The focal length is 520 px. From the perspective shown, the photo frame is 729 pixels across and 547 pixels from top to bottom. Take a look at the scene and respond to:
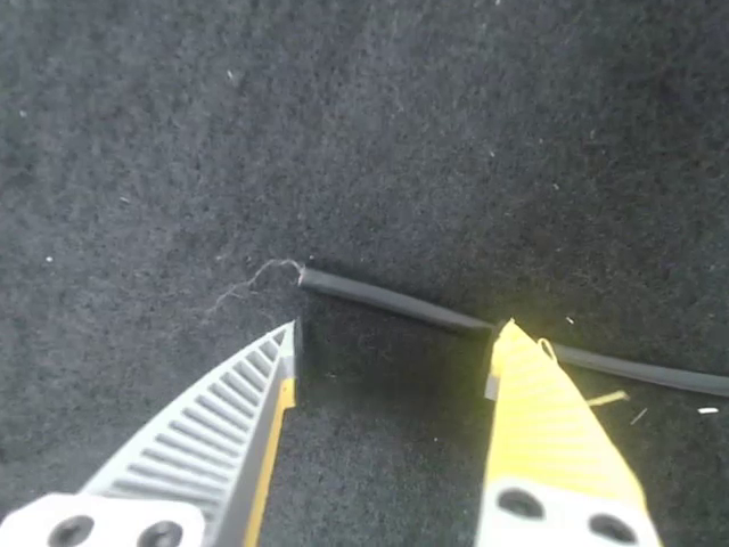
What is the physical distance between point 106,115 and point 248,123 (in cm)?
2.9

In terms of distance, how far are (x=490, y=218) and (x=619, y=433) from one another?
0.223ft

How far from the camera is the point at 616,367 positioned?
12.7cm

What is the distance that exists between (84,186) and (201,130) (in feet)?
0.091

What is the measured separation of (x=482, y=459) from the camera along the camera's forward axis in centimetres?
13.2

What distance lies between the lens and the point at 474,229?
0.377 ft

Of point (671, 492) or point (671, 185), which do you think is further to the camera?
point (671, 492)

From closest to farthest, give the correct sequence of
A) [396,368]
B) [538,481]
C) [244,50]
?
[538,481]
[244,50]
[396,368]

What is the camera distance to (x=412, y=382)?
4.95 inches

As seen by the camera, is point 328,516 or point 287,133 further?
point 328,516

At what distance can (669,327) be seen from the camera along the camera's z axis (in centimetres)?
12.4

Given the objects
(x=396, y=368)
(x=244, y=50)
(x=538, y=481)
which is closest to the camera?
(x=538, y=481)

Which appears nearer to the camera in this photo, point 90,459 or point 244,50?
point 244,50

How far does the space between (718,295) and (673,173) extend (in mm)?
33

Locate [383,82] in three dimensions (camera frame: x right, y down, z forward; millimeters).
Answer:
(7, -37, 105)

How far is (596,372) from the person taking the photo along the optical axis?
0.127 metres

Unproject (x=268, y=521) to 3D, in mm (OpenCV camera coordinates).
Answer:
(-22, 67, 136)

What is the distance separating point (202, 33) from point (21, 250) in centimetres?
6.1

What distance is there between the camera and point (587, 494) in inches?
2.91

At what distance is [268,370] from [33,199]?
6.2cm

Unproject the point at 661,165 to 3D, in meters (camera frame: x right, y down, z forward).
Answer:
(0.067, -0.022, 0.113)

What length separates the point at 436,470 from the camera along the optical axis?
13.3 cm

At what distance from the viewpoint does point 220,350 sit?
12.2 centimetres
